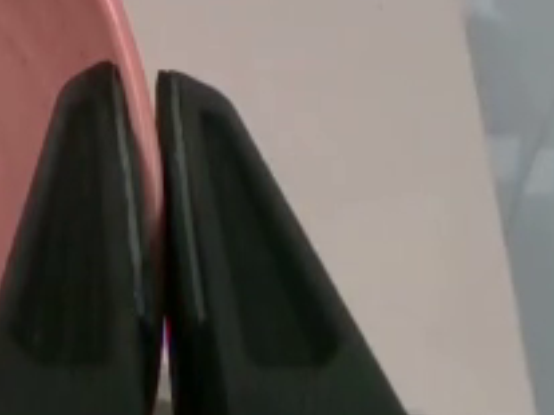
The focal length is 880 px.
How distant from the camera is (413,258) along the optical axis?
0.513 metres

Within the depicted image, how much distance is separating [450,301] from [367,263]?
4.5 centimetres

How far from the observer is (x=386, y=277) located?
0.499 metres

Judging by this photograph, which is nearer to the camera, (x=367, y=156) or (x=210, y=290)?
(x=210, y=290)

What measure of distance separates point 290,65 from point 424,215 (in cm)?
16.7

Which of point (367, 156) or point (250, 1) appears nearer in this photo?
point (367, 156)

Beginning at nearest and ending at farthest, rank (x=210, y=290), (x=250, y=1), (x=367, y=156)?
(x=210, y=290), (x=367, y=156), (x=250, y=1)

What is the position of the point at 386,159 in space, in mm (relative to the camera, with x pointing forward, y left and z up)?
(578, -65, 32)

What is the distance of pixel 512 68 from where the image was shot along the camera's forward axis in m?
0.975

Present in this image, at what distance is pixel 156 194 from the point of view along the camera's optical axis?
0.111 metres

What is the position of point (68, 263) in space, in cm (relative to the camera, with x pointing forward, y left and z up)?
(9.4, 2.3, -0.6)

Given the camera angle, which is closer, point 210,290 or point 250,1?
point 210,290

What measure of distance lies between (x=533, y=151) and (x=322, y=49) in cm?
44.6

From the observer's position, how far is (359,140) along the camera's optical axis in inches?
23.19

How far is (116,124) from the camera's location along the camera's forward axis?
0.114m

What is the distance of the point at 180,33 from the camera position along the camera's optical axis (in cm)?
66.3

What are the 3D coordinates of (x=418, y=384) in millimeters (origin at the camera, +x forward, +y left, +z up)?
(450, -63, -82)

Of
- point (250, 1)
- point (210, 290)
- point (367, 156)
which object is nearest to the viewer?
point (210, 290)

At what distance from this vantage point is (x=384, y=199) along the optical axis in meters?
0.547

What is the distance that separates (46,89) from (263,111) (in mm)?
458

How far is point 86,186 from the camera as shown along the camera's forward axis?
0.104 meters

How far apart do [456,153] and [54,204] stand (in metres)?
0.514
